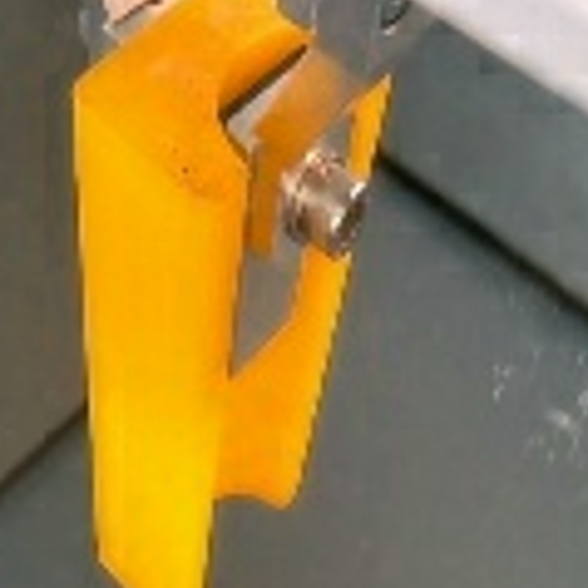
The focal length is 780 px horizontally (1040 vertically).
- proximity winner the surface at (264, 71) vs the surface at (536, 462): the surface at (264, 71)
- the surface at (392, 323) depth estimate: 342 mm
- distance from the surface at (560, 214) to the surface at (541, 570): 122 mm
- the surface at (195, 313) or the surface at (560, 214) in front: the surface at (195, 313)
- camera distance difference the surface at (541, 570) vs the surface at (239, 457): 104 mm
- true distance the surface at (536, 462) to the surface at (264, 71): 218 mm
